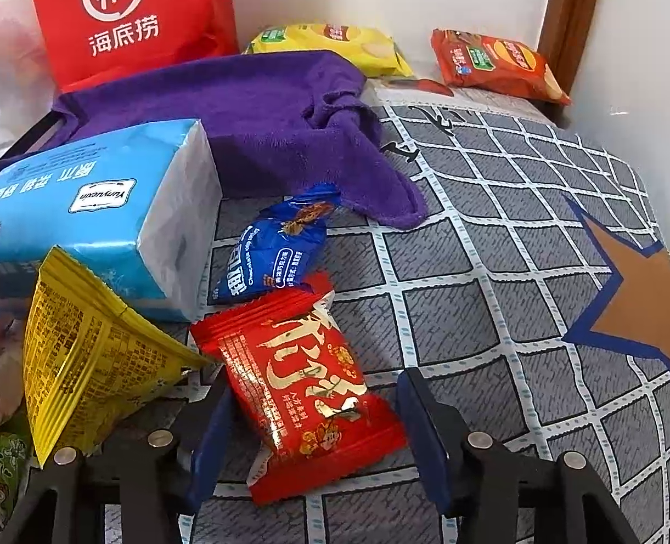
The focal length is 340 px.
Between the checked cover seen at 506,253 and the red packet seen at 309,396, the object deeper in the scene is the checked cover.
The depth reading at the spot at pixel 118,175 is 10.6 centimetres.
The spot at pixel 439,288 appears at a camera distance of 14.5 centimetres.
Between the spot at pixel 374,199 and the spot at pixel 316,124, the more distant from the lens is the spot at pixel 316,124.
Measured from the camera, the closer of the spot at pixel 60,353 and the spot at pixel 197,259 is the spot at pixel 60,353.
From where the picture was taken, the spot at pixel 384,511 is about 8.8 centimetres away.
